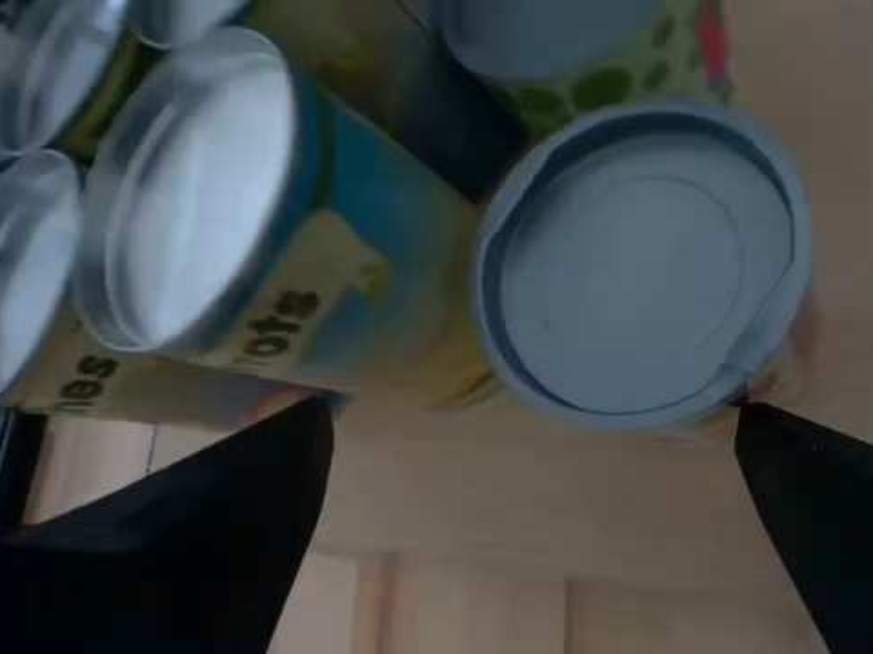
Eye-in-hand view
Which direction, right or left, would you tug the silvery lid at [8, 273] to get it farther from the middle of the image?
left
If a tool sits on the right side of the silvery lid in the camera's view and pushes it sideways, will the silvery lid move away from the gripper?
yes
